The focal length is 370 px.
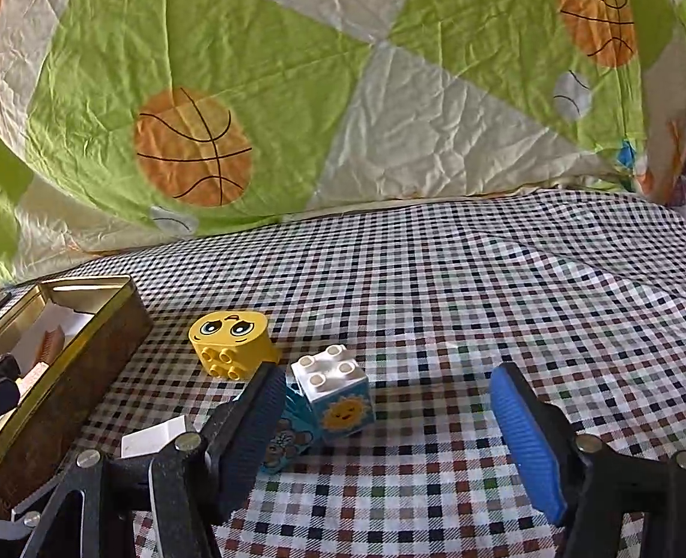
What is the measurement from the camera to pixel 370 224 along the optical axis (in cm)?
43.6

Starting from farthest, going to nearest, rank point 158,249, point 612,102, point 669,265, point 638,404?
point 158,249
point 612,102
point 669,265
point 638,404

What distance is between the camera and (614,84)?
0.341 metres

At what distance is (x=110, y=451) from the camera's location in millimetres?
194

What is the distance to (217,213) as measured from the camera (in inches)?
17.99

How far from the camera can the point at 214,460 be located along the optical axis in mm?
72

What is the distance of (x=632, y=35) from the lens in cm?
30.1

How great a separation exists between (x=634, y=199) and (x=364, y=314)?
38.9cm

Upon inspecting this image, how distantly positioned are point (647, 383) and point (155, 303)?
438 millimetres

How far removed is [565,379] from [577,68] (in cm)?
40.2

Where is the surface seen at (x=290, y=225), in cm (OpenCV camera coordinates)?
(-6.9, -7.0, 47.8)

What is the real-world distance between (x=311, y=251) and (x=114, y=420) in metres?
0.260

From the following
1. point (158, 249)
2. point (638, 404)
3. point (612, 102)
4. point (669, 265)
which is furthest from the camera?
point (158, 249)

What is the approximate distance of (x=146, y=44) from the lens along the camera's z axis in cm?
33.4

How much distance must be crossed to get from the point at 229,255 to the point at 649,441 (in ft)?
1.419

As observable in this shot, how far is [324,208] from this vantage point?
0.459m

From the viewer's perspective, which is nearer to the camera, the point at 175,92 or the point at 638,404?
the point at 638,404

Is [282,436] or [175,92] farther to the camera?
[175,92]

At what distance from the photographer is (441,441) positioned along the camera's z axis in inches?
6.93

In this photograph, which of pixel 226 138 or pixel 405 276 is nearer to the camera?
pixel 405 276

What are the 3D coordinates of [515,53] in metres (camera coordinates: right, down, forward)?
(0.199, -0.272, 0.347)

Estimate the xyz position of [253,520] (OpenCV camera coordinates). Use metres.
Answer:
(-0.047, 0.118, 0.151)

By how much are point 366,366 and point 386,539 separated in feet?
0.387
